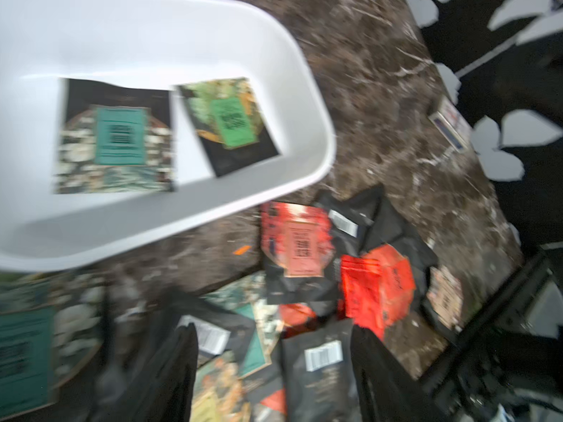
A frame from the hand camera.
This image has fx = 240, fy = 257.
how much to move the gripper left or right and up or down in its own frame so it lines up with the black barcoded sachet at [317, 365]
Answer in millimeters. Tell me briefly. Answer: Move 33 mm right and 128 mm down.
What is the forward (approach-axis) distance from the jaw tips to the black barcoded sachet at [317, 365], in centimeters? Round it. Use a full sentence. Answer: Along where the gripper points, the separation between its tips and the black barcoded sachet at [317, 365] is 7 cm.
